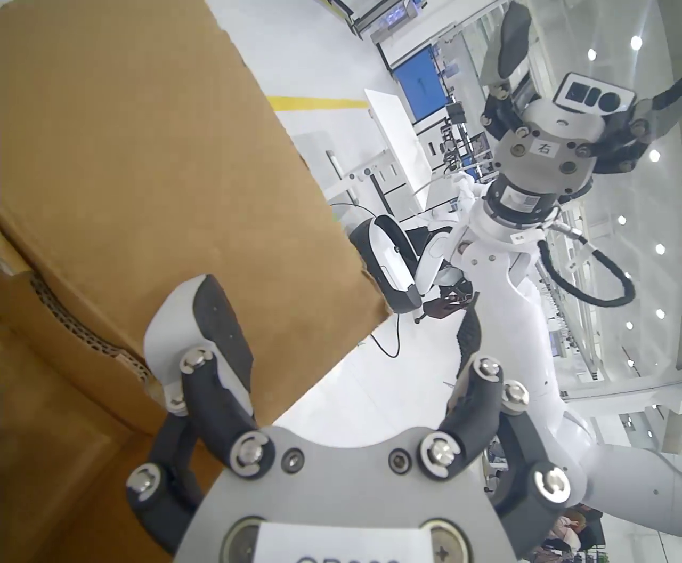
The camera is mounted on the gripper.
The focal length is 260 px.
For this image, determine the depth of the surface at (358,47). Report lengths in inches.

about 161.5in

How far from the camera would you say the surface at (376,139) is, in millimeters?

about 3317mm

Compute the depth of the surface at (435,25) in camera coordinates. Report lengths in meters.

about 4.815m

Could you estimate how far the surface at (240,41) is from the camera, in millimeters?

about 1565mm

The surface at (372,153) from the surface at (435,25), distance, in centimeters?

about 441.3cm

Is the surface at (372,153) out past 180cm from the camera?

yep

